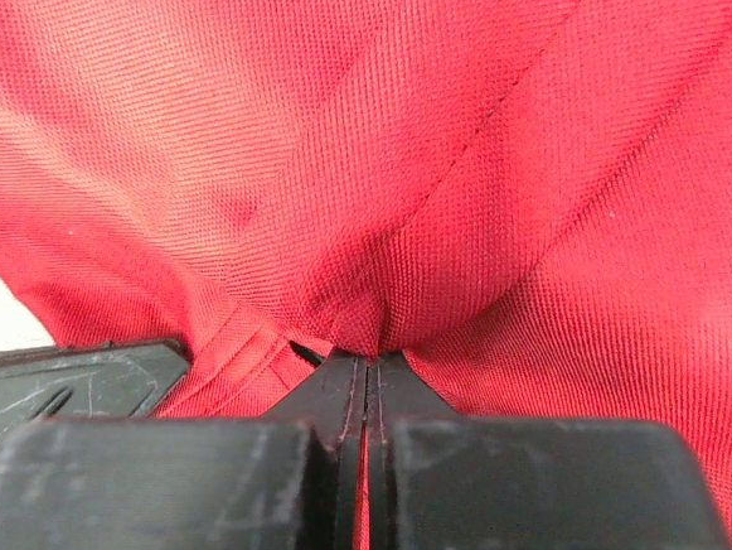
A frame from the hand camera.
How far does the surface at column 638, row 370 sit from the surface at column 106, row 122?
Just about 15.1 cm.
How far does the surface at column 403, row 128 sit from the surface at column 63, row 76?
Just about 9.4 cm.
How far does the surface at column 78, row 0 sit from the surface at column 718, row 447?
Just about 19.1 cm.
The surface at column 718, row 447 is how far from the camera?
The camera is 11.8 cm from the surface at column 718, row 447.
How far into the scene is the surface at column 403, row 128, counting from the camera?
10.5 cm or so.
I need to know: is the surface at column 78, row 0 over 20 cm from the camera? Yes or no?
No.
